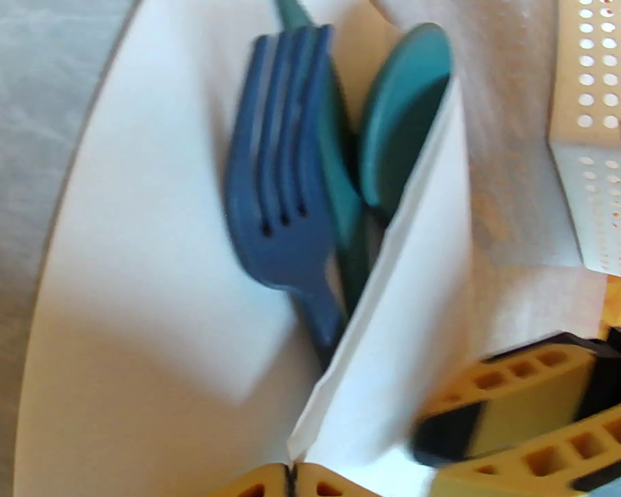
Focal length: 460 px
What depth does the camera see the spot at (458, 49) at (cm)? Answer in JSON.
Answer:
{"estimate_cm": 13.8}
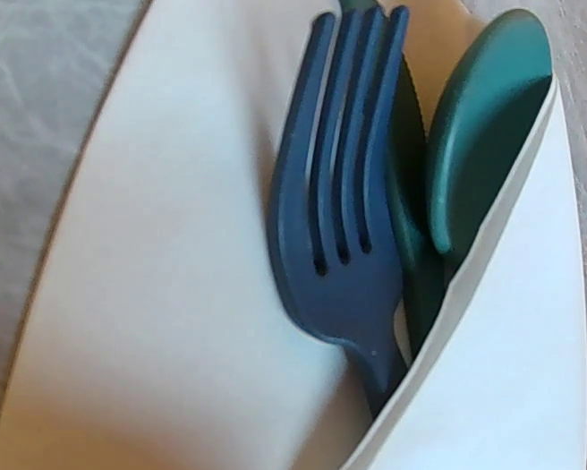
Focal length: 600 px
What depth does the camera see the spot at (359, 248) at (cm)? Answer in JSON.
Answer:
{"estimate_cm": 8.5}
